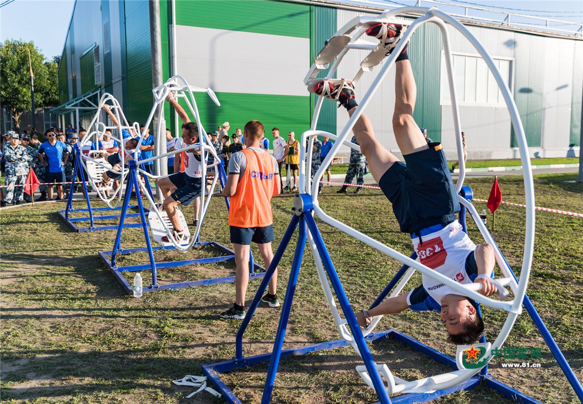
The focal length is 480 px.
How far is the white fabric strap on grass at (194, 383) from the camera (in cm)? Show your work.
Endpoints: (172, 381), (221, 396)
True size ≈ 37.4 cm
Apparent size = √((221 − 172)² + (396 − 381)²) = 51 px
Distance from the camera = focal length × true size ÷ apparent size = 480 × 37.4 ÷ 51 = 352.0 cm
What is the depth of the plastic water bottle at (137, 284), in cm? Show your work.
Endpoints: (137, 272), (137, 297)
True size ≈ 28.3 cm
Apparent size = 297 − 272 = 25 px
Distance from the camera = focal length × true size ÷ apparent size = 480 × 28.3 ÷ 25 = 543.4 cm
